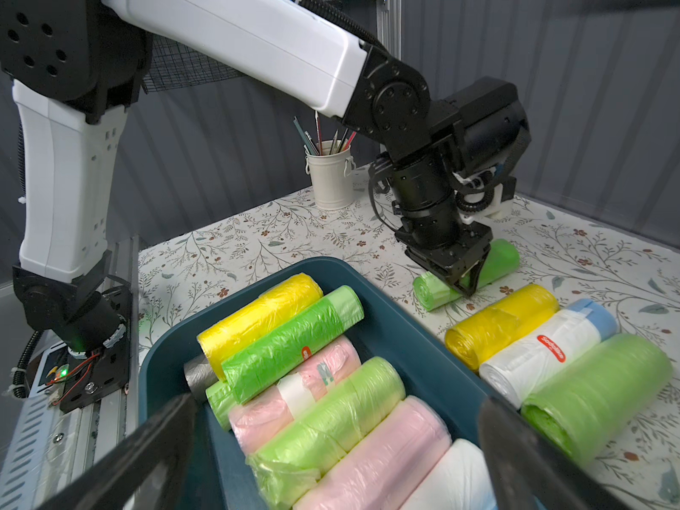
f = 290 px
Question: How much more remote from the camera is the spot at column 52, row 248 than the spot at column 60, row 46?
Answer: Around 106 mm.

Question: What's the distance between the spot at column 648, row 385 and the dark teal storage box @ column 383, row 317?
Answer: Around 230 mm.

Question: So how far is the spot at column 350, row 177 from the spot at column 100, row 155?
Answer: Around 435 mm.

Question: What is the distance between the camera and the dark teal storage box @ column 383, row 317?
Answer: Around 318 mm.

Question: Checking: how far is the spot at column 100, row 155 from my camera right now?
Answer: Around 266 mm.

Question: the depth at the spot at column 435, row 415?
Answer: Around 240 mm.

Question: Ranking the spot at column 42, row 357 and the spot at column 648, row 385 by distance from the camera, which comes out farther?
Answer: The spot at column 42, row 357.

